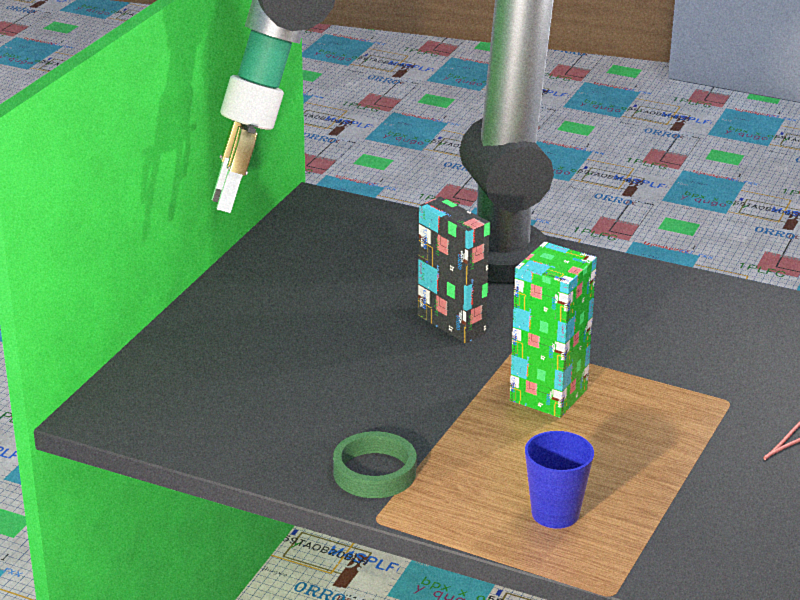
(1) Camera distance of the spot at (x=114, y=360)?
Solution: It's 2.24 meters away.
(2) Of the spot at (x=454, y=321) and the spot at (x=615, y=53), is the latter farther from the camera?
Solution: Yes.
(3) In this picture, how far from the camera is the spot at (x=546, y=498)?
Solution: Looks like 1.93 meters.
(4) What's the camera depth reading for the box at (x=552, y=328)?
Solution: Close to 2.08 meters.
